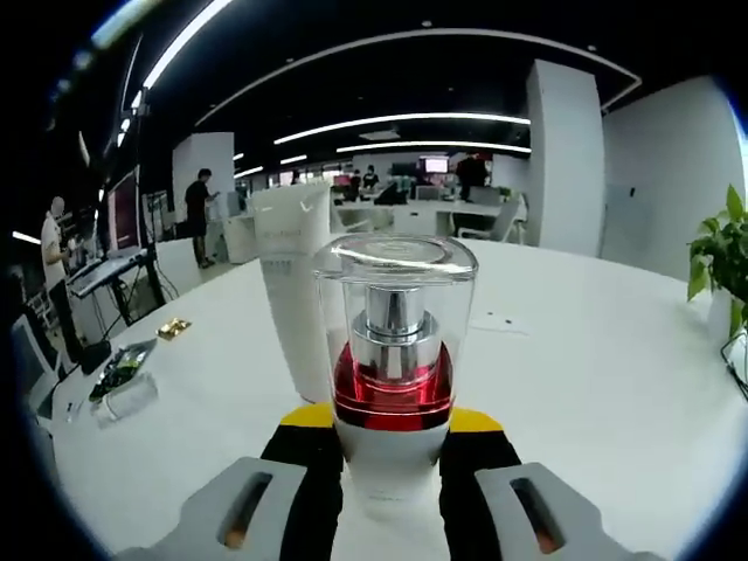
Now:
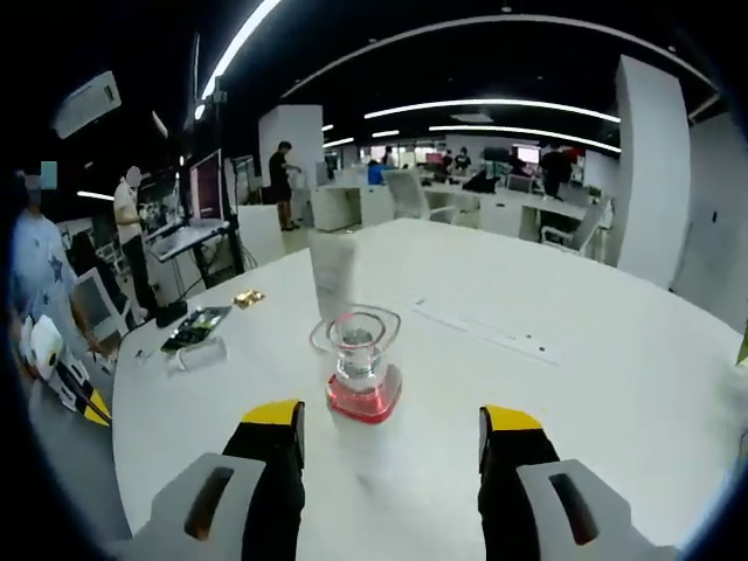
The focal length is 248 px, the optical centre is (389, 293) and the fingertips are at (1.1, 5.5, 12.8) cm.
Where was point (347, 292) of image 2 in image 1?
[314, 262]
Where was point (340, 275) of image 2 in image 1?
[303, 236]
